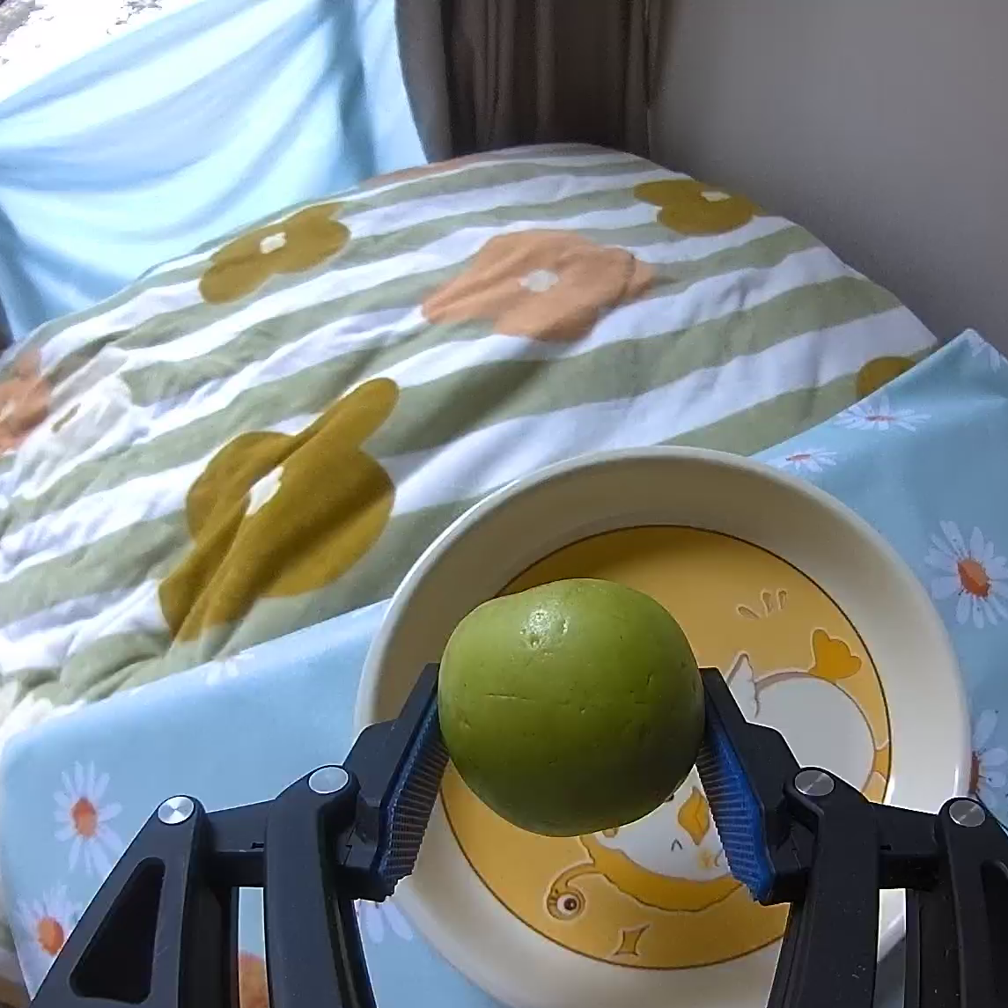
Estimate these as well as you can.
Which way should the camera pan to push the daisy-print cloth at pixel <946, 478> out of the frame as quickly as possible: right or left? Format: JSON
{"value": "left"}
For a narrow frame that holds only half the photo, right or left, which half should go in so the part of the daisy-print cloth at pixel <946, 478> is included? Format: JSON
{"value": "right"}
